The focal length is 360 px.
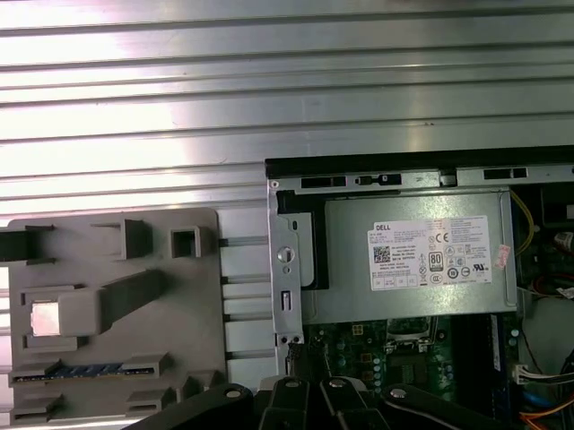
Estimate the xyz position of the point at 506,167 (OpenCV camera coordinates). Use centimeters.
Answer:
(13.4, -3.2, 21.6)

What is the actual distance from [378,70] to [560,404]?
1.212ft

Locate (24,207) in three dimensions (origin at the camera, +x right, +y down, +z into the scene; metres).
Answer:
(-0.281, -0.013, 0.375)

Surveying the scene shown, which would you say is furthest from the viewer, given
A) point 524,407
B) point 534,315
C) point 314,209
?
point 534,315

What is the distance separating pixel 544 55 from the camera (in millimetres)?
393

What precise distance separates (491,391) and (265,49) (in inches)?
16.78

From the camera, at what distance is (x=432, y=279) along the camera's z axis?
8.74 inches

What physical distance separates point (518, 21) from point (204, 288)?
0.455 meters

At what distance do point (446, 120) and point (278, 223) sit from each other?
279 millimetres

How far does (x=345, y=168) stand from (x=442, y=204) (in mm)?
67

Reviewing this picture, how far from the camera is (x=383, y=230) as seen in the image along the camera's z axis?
0.727ft

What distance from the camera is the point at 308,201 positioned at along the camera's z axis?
212mm

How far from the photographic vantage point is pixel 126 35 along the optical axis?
38.4cm

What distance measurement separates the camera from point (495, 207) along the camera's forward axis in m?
0.223

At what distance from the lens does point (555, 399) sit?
0.332 meters

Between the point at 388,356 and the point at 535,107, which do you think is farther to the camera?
the point at 535,107

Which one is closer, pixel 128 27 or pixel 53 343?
pixel 53 343

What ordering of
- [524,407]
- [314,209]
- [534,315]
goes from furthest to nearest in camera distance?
[534,315]
[524,407]
[314,209]

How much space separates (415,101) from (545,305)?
26.1 cm

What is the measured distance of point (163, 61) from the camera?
15.13 inches

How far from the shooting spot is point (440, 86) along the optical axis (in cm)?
39.0

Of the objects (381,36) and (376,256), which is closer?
(376,256)

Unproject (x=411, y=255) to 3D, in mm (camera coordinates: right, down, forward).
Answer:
(78, 23, 222)
